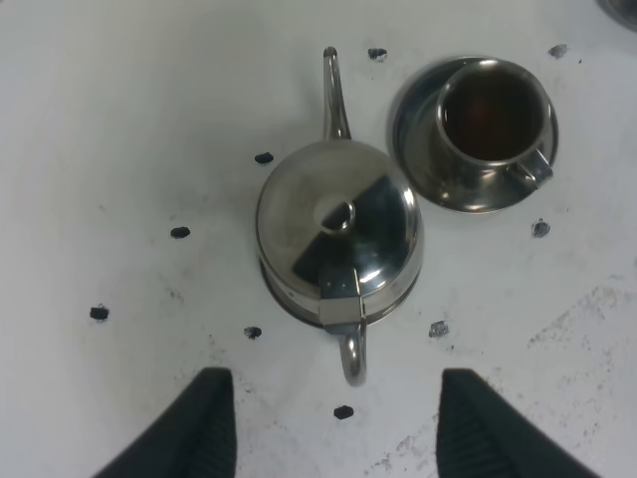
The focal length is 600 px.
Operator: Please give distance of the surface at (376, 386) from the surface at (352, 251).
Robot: Around 10.1 cm.
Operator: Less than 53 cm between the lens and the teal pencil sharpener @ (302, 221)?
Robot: I can't answer that: there isn't a teal pencil sharpener in the photo.
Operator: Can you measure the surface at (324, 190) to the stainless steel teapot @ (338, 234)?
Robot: Around 2.1 cm.
